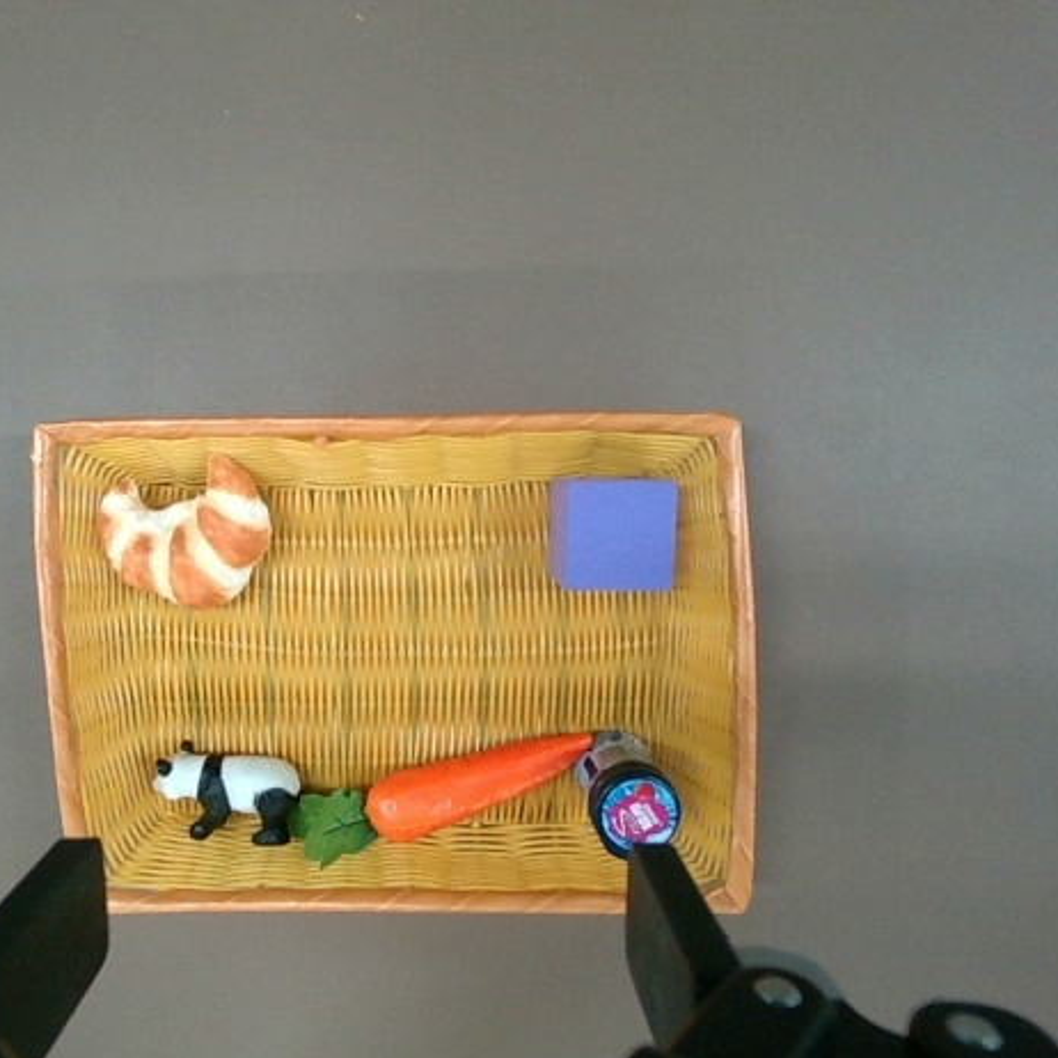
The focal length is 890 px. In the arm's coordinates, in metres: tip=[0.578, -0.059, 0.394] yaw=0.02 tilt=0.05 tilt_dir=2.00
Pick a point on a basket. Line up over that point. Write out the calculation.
Basket: at (401, 630)
Spot straight below the gripper: (419, 633)
Gap right in the image ≈ -0.010 m
Gap up in the image ≈ 0.001 m
Image right, in the arm's axes = (cos(yaw), sin(yaw)) = (cos(0.02), sin(0.02)) = (1.000, 0.020)
Image up, in the arm's axes = (-sin(yaw), cos(yaw)) = (-0.020, 1.000)
Move = gap right × image right + gap up × image up = -0.010 × (1.000, 0.020) + 0.001 × (-0.020, 1.000) = (-0.010, 0.001) m
Target = tip + move = (0.578, -0.059) + (-0.010, 0.001) = (0.568, -0.058) m
Length of the move = √((-0.010)² + 0.001²) = 0.010 m
Lined up before moving (within 0.02 m)? 0.010 < 0.02, so yes
